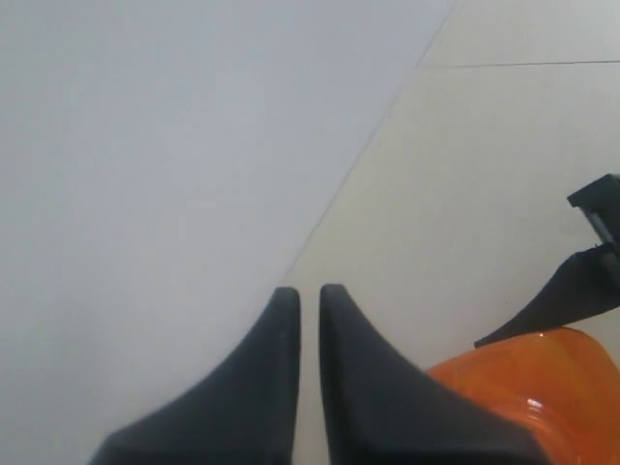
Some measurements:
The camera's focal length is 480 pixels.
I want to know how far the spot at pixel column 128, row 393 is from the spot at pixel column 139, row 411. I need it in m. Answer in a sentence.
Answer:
The spot at pixel column 128, row 393 and the spot at pixel column 139, row 411 sit about 0.025 metres from each other.
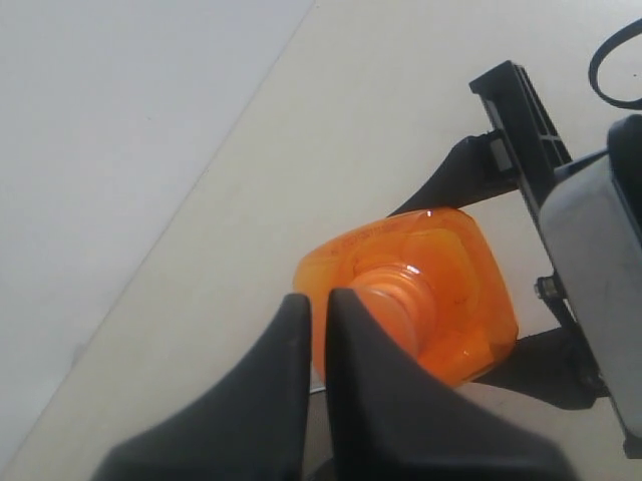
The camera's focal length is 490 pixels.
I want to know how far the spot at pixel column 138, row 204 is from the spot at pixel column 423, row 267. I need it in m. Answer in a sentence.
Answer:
The spot at pixel column 138, row 204 and the spot at pixel column 423, row 267 sit about 0.348 metres from each other.
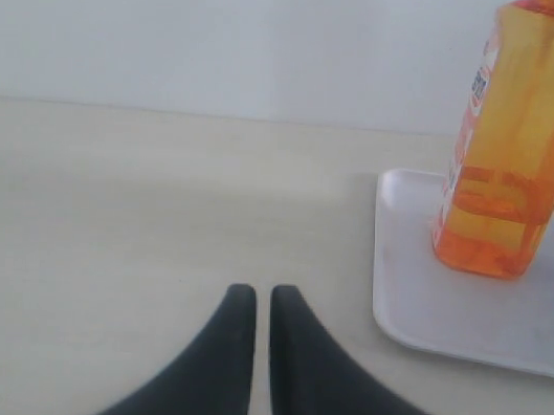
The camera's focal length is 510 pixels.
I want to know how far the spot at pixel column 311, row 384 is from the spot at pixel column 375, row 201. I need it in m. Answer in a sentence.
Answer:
The spot at pixel column 311, row 384 and the spot at pixel column 375, row 201 sit about 0.459 metres from each other.
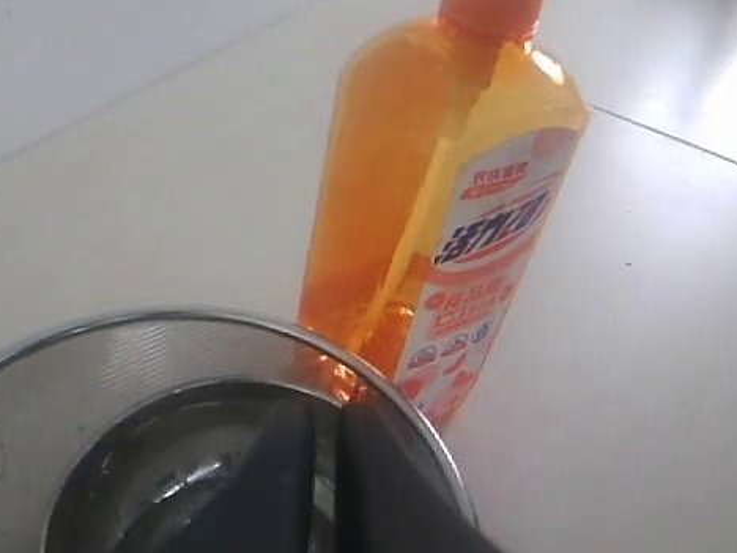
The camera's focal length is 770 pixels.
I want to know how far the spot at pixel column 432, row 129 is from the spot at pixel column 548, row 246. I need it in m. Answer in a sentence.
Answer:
The spot at pixel column 432, row 129 and the spot at pixel column 548, row 246 sit about 0.286 metres from each other.
